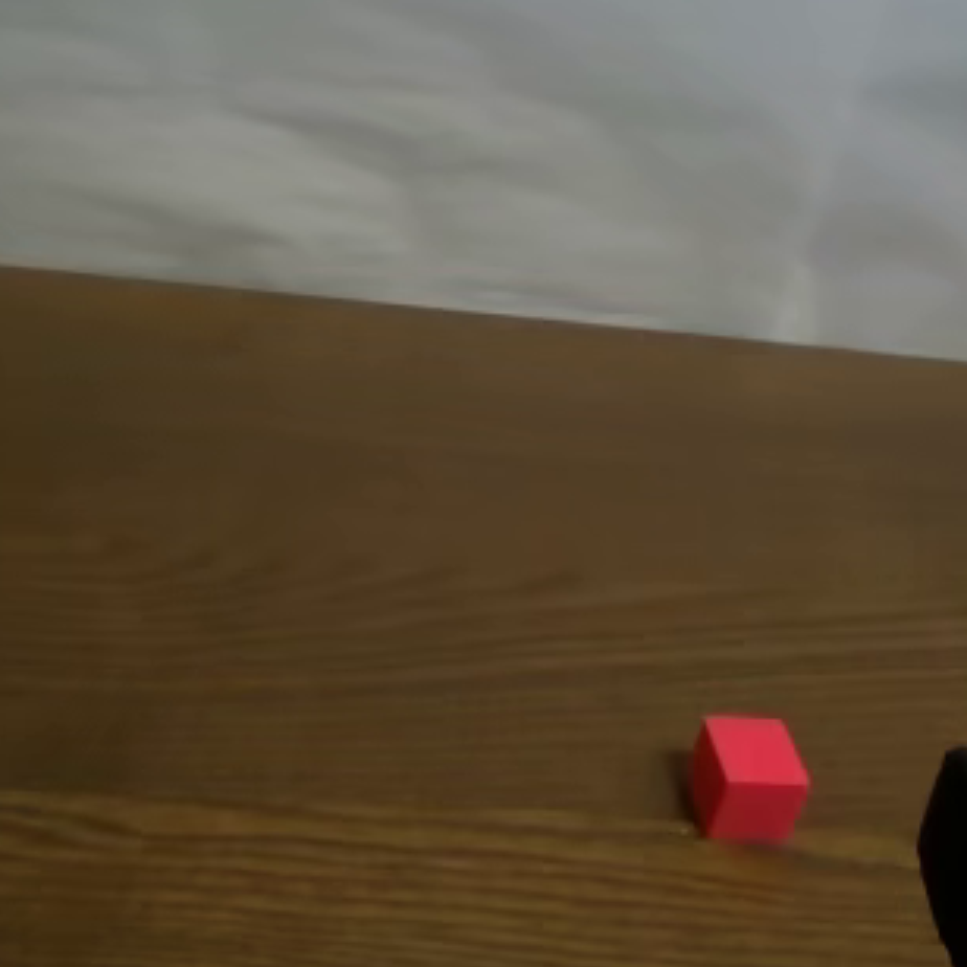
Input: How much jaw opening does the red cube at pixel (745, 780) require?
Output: 3.4 cm.
